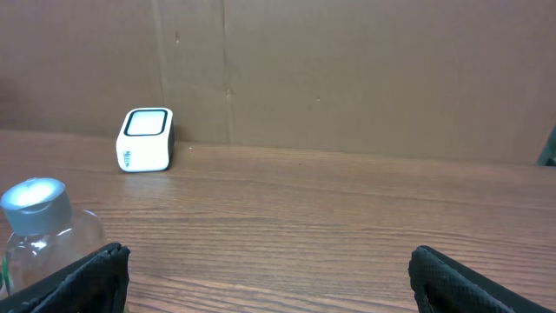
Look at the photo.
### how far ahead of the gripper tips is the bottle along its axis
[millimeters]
Counting only the direction the gripper points, the bottle is ahead of the jaw tips by 69mm.

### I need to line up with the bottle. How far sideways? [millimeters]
The off-center distance of the bottle from the gripper centerline is 139mm to the left.

